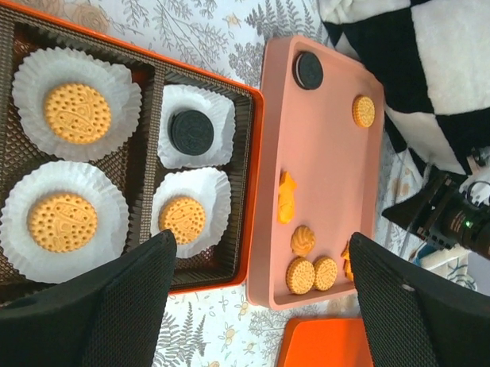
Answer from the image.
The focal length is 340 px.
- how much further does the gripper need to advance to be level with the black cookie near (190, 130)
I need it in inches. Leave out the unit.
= 7.4
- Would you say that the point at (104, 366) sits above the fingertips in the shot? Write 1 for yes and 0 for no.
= 0
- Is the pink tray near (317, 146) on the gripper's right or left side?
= right
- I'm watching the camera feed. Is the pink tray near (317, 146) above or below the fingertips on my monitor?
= above
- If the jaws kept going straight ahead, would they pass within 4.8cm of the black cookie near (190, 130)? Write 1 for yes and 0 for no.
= 0
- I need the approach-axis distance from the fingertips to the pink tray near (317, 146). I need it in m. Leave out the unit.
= 0.272
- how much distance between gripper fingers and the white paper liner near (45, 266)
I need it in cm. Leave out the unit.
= 21.0
